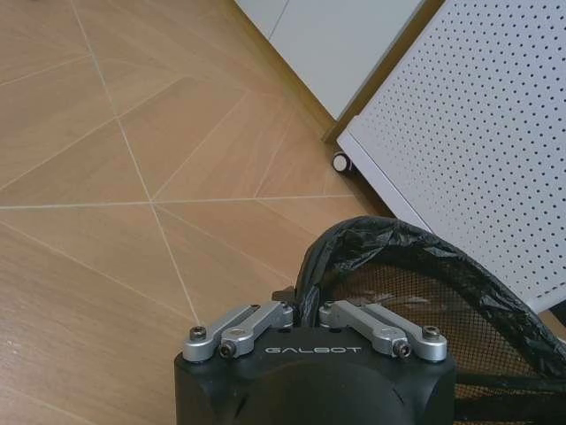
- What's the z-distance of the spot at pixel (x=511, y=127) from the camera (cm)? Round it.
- about 61 cm
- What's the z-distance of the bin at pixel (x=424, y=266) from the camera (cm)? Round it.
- about 28 cm
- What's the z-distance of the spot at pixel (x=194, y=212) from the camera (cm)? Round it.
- about 55 cm
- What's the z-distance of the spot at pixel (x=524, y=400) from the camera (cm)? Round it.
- about 24 cm
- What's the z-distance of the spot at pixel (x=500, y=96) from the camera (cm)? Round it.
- about 62 cm
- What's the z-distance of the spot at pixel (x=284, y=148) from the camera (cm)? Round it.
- about 84 cm
